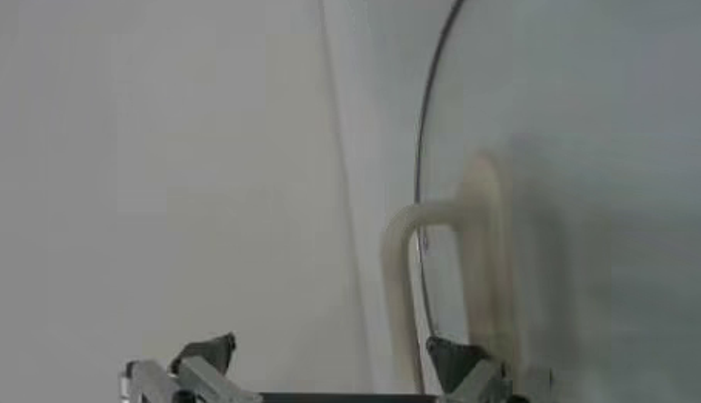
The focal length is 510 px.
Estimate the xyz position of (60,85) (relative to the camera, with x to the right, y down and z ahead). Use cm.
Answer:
(-29.9, -12.0, 51.0)

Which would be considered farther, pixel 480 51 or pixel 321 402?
pixel 480 51

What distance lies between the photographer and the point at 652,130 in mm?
186

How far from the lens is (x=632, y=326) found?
8.11 inches

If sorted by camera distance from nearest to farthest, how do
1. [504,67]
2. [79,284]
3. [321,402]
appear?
[321,402], [504,67], [79,284]

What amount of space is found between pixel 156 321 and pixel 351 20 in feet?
1.194

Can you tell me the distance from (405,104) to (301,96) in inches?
7.39

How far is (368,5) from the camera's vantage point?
1.513ft

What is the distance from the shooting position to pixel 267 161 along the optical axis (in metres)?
0.551

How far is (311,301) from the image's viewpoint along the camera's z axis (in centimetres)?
55.1

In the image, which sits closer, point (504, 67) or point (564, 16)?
point (564, 16)

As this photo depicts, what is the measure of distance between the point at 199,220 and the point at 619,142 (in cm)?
42.3

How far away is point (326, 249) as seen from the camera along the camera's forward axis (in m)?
0.558

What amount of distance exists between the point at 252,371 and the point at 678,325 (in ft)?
1.422

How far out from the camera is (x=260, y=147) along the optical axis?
21.66 inches

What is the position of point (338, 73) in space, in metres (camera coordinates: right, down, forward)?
(-0.014, -0.139, 0.564)

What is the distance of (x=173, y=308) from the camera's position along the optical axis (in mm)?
518

